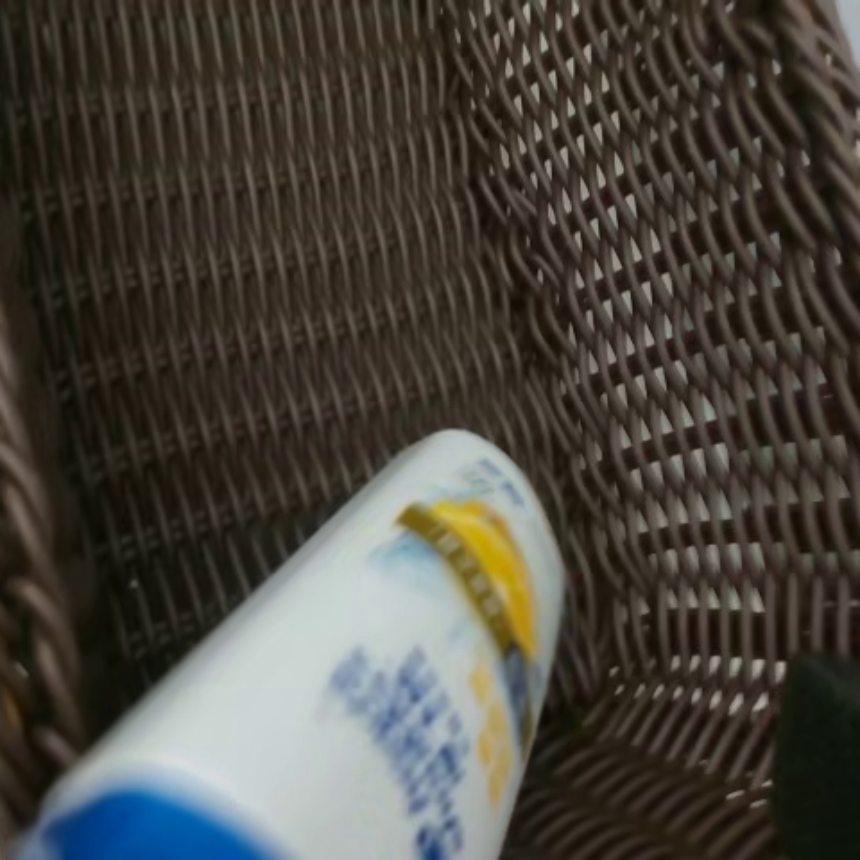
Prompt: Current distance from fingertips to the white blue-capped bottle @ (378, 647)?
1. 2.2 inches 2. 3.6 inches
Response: 1. 2.2 inches

